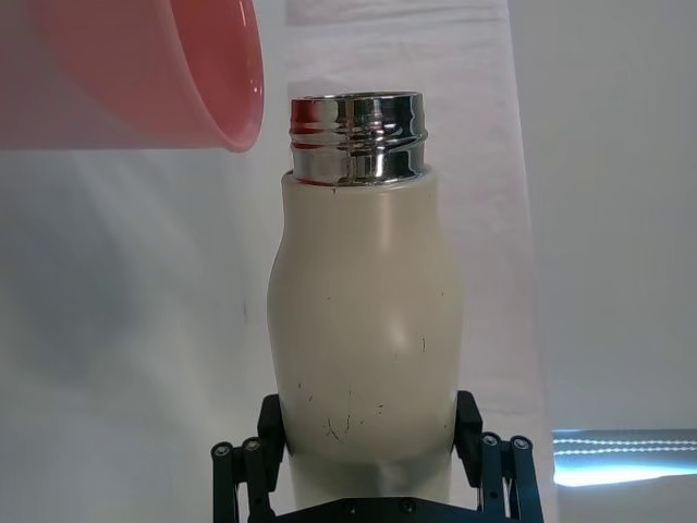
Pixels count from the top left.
The extra depth of the point at (656, 271) over the point at (187, 368) is 32.3 centimeters.
Looking at the point at (277, 51) and the point at (527, 98), the one further back is the point at (527, 98).
Measured point to point, the point at (388, 192) and the point at (187, 368) are 19.1 centimeters apart.
Seen from the camera, the point at (388, 192) lies at a depth of 11.3 centimeters.
Relative to the camera, the point at (635, 161) sits at a depth of 57.6 centimeters.
From the lens, the point at (390, 147) is about 11.2 centimeters away.
The distance separating the point at (635, 161) and the point at (277, 51) is roughly 49.0 centimeters.
Taking depth into account, the point at (527, 98) and the point at (390, 147) are 56.5 centimeters apart.
